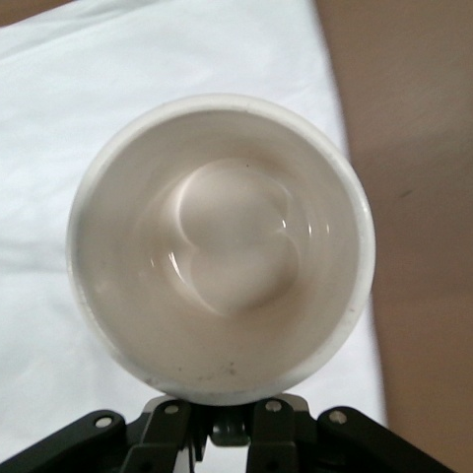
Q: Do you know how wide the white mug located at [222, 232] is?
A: 9 centimeters
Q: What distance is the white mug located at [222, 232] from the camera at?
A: 18 centimeters
